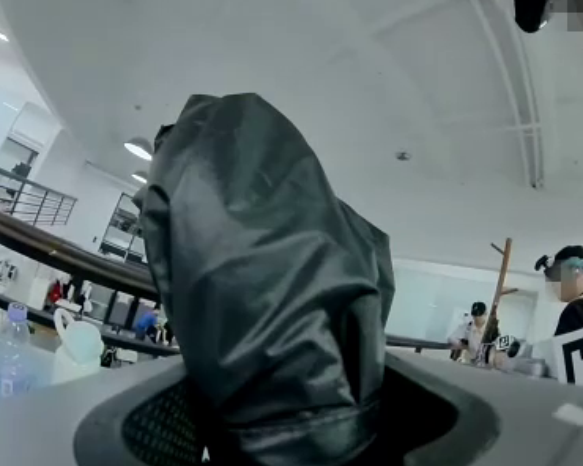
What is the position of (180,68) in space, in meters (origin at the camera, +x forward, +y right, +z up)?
(3.118, -1.750, 2.610)

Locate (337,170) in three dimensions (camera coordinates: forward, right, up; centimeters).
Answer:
(487.1, 97.9, 132.1)

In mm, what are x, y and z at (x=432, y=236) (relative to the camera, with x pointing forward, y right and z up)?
(3688, 2398, -61)

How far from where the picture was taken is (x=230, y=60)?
114.30 inches

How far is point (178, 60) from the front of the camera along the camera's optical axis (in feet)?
9.711

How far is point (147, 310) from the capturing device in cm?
741.3

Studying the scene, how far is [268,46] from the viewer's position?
2534 millimetres

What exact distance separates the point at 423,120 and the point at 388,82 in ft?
2.420

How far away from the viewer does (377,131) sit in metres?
3.357

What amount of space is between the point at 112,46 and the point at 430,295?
7.796 metres

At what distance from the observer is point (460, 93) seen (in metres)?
2.144

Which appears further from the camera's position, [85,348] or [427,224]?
[427,224]

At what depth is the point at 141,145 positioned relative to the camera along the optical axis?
3277 mm

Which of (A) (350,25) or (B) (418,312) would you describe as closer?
(A) (350,25)

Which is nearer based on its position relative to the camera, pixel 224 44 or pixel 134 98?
pixel 224 44

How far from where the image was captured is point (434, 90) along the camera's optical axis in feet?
7.512

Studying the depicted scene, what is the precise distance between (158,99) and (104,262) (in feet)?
15.502

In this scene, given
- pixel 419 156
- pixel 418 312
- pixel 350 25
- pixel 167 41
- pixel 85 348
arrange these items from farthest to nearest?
pixel 418 312 > pixel 419 156 > pixel 167 41 > pixel 350 25 > pixel 85 348

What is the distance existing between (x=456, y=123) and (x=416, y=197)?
67.69 inches

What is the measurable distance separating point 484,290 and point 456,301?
26.67 inches

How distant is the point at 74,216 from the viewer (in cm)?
511.3

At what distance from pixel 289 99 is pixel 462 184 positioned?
128.52 inches

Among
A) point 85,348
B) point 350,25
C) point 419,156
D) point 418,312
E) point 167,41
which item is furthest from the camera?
point 418,312
